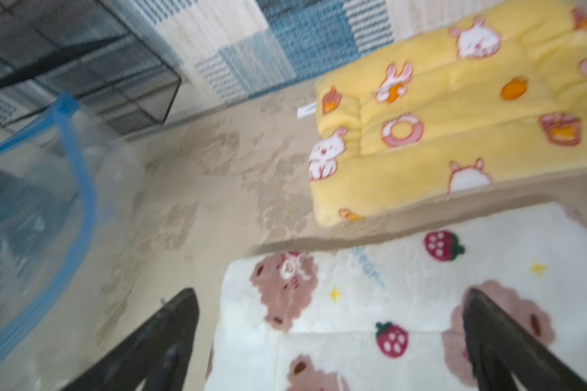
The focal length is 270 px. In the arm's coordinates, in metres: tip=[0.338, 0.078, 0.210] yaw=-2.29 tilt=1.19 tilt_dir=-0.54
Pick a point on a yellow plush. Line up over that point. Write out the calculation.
Yellow plush: at (507, 96)
Where the gripper would land: (424, 360)
Offset right in the image ≈ 0.145 m
Offset up in the image ≈ 0.226 m
Image right, in the arm's axes = (cos(yaw), sin(yaw)) = (cos(-2.29), sin(-2.29)) = (-0.659, -0.752)
Image up, in the arm's axes = (-sin(yaw), cos(yaw)) = (0.752, -0.659)
Move = offset right × image right + offset up × image up = 0.145 × (-0.659, -0.752) + 0.226 × (0.752, -0.659) = (0.074, -0.258) m
New position = tip + move = (0.338, 0.078) + (0.074, -0.258) = (0.412, -0.180) m
Length of the move = √(0.074² + (-0.258)²) = 0.268 m
Already lined up (within 0.02 m)? 0.268 ≥ 0.02, so no
